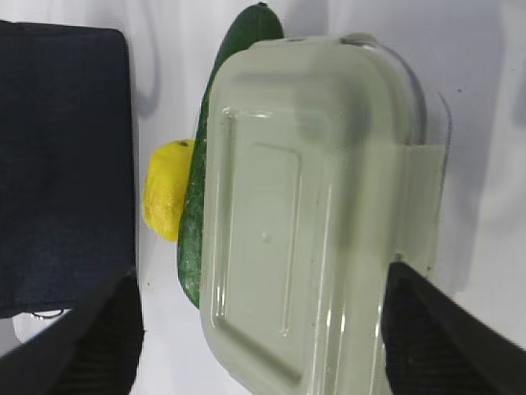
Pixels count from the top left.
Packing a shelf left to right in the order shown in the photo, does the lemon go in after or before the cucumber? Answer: Before.
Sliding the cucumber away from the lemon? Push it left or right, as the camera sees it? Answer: Right.
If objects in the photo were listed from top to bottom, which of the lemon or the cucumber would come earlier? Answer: The cucumber.
